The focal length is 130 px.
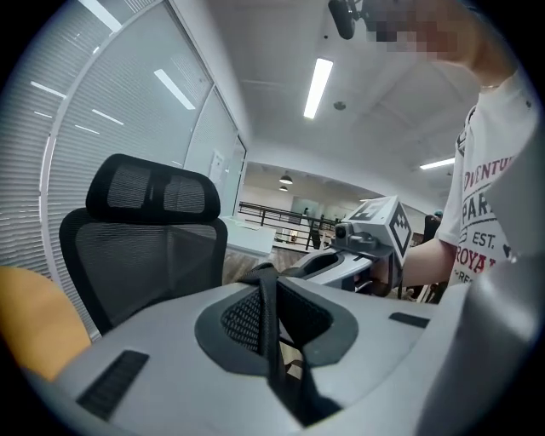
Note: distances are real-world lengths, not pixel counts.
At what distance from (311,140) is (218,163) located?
2.426 metres

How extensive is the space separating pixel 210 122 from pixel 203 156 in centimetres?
43.6

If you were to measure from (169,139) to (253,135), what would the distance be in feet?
8.596

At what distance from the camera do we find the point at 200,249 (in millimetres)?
427

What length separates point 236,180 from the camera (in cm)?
294.4

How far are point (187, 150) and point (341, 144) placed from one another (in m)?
3.447

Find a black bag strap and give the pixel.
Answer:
(272, 341)

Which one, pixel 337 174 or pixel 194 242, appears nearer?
pixel 194 242

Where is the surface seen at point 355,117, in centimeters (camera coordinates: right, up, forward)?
(188.7, 226.0, 219.4)

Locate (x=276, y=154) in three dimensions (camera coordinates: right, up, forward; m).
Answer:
(0.091, 1.597, 3.098)

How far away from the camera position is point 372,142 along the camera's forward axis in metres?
2.726

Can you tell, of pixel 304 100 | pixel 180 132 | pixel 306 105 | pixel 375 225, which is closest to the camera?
pixel 375 225

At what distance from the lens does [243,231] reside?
134.5 centimetres

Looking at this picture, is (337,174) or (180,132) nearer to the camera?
(180,132)

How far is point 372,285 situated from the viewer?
0.119m

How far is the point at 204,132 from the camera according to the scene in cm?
123.3

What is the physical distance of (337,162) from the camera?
9.958ft

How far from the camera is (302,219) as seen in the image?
3440mm
